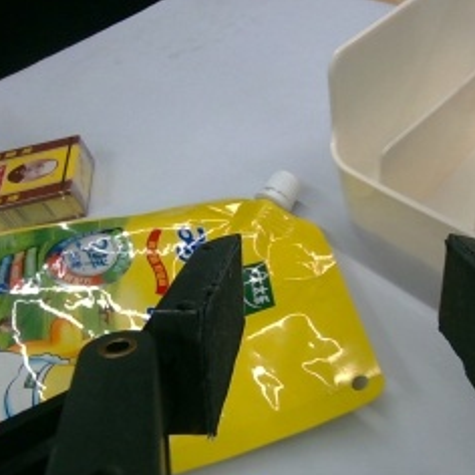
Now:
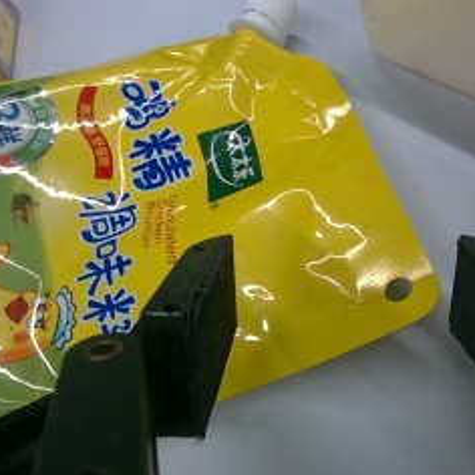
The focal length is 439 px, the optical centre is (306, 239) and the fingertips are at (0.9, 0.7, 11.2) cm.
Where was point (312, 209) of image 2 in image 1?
[308, 328]
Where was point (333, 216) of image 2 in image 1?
[321, 333]
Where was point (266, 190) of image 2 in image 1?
[277, 312]
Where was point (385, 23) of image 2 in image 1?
[358, 203]
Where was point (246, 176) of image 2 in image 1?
[263, 301]
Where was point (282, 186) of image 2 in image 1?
[288, 310]
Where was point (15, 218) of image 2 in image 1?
[100, 320]
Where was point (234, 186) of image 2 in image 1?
[255, 307]
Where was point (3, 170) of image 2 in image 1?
[93, 286]
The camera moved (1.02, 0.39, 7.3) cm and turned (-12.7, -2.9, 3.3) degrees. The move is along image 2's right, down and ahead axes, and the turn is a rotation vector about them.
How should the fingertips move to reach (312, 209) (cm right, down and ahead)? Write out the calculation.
Same point in image 1: (308, 328)
Lens distortion: small, but the shift is too small to rely on once the turn is undone
Depth by eye: about 12.8 cm
Right of the camera = (x - centre x) * depth / focal length = (312 - 306) * 12.8 / 439 = 0.2 cm
Down from the camera = (y - centre y) * depth / focal length = (209 - 239) * 12.8 / 439 = -0.9 cm
Offset = (right, down, depth) - fingertips = (0.2, -0.9, 12.8) - (0.9, 0.7, 11.2) = (-0.7, -1.6, 1.6) cm
Between the fingers? no
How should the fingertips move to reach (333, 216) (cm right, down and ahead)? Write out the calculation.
Same point in image 1: (321, 333)
Lens distortion: small
Without the rotation = (321, 333) rotated by (12.7, 2.9, -3.3) degrees = (345, 233)
Shift in y = 233 - 216 = 17 px
Pixels from centre = 233 - 239 = -6 px
Depth = (focal length * move down - pixels from centre * move ahead) / shift = (439 * 0.39 - (-6) * 7.3) / 17 = (171.21 - (-43.8)) / 17 = 215.01 / 17 = 12.6 cm
Right of the camera = (x - centre x) * depth / focal length = (333 - 306) * 12.6 / 439 = 0.8 cm
Down from the camera = (y - centre y) * depth / focal length = (216 - 239) * 12.6 / 439 = -0.7 cm
Offset = (right, down, depth) - fingertips = (0.8, -0.7, 12.6) - (0.9, 0.7, 11.2) = (-0.1, -1.4, 1.4) cm
Between the fingers? no
